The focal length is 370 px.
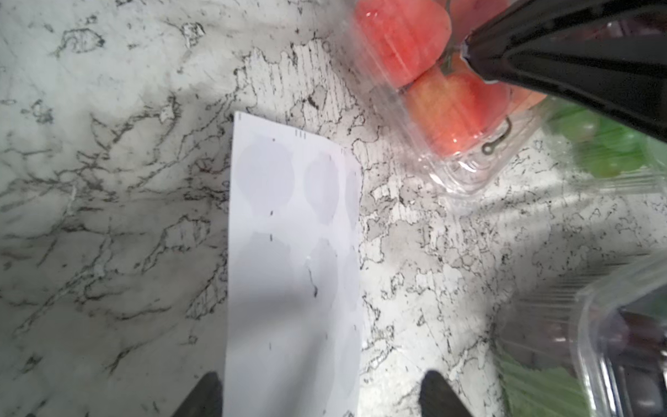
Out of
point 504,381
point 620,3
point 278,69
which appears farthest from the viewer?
point 504,381

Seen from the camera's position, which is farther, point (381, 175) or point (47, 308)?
point (381, 175)

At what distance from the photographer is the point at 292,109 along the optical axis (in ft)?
0.500

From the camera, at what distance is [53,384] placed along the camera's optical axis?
0.371 ft

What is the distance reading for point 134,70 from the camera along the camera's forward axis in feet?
0.419

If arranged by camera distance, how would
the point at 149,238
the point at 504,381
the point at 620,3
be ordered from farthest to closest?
1. the point at 504,381
2. the point at 149,238
3. the point at 620,3

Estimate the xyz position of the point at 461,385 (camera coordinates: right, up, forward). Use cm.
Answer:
(5.7, -7.4, 17.7)

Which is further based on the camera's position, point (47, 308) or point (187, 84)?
point (187, 84)

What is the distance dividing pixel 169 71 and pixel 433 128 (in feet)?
0.335

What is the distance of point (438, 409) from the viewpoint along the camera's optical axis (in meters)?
0.085

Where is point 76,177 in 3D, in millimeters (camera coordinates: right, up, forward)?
(-86, 10, 118)

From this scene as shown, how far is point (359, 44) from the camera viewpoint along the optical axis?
0.467 feet

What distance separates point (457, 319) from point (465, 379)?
0.025 metres

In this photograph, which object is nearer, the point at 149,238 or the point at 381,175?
the point at 149,238

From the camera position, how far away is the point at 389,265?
0.166 m

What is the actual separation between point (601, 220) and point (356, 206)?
0.540ft

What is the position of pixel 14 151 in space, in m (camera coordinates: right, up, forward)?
(-0.102, 0.017, 0.112)

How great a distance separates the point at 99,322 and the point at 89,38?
0.091m

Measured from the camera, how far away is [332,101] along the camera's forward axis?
0.161 metres

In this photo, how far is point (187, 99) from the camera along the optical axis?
0.443 ft

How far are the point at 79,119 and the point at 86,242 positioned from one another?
3.9 centimetres

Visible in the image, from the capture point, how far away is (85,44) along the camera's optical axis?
0.122 meters

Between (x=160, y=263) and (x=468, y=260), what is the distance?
0.138 metres
